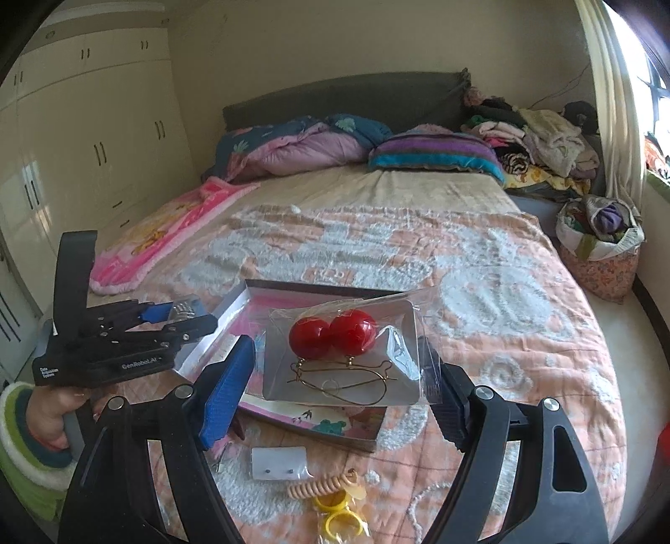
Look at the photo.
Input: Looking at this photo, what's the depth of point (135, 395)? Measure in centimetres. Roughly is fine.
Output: 30 centimetres
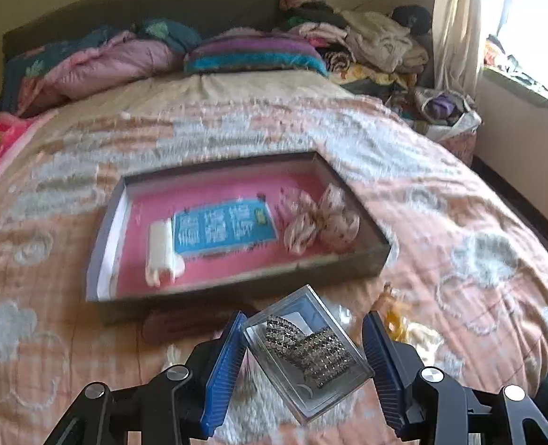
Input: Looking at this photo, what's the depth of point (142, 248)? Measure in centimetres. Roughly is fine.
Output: 32 centimetres
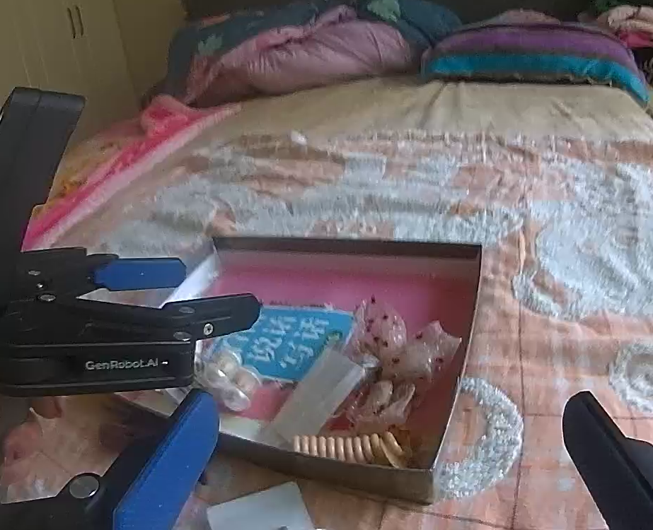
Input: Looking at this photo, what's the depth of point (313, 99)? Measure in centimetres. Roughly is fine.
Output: 119 centimetres
